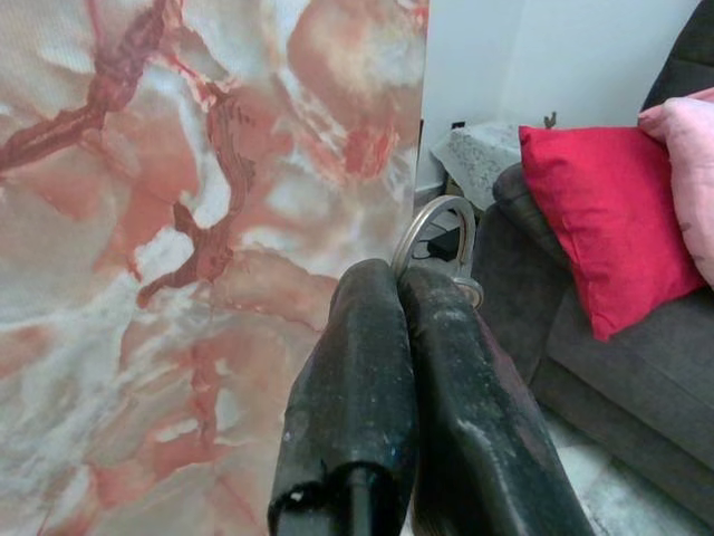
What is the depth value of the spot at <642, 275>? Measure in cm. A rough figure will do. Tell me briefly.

It's 58cm away.

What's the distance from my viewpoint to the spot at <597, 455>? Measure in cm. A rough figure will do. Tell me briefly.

Around 84cm.

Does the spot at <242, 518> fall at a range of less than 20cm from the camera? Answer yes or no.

no

